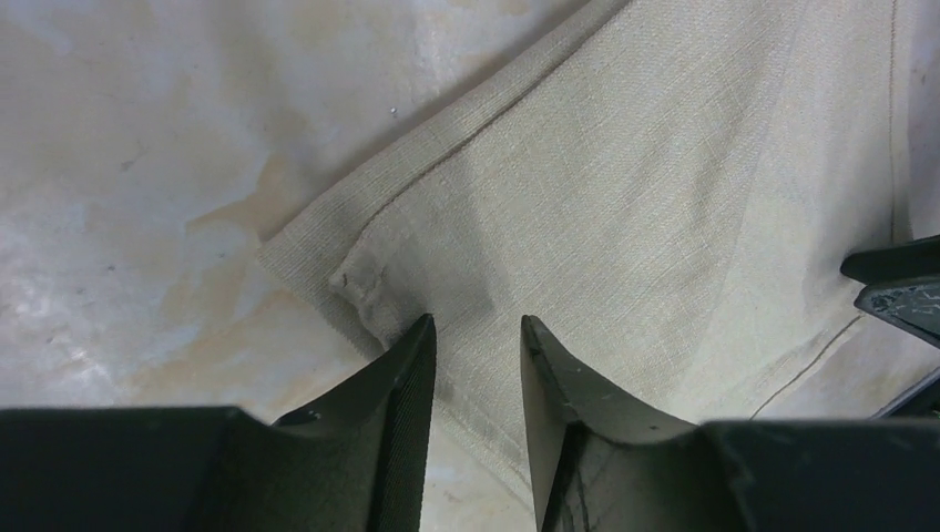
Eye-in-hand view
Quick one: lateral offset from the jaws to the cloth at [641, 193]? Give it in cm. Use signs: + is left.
-5.9

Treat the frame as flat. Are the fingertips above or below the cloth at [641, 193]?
Below

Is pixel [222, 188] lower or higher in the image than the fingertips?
Higher

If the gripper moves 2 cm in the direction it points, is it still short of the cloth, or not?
Yes

